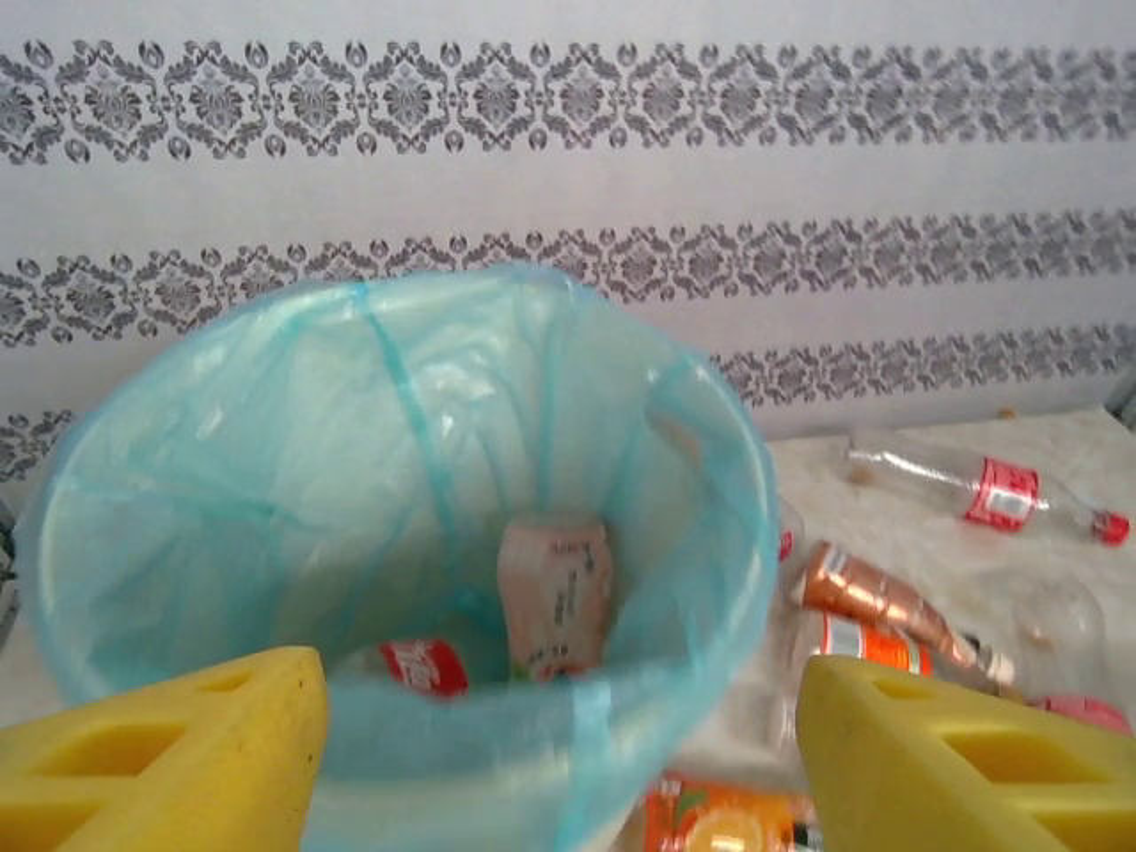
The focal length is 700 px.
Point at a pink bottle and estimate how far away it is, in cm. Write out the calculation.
Location: (554, 595)
Endpoints: (503, 599), (609, 599)
Size in pixels = 609 - 503 = 106 px
Physical size: about 6.1 cm
Distance from the camera = focal length * physical size / size in pixels = 700 * 6.1 / 106 = 40.3 cm
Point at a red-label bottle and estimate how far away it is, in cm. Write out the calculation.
Location: (423, 668)
Endpoints: (387, 669), (462, 669)
Size in pixels = 462 - 387 = 75 px
Physical size: about 4.3 cm
Distance from the camera = focal length * physical size / size in pixels = 700 * 4.3 / 75 = 40.1 cm
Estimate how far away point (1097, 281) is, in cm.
70.4
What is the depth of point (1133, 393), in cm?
81.2
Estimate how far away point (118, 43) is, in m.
0.408
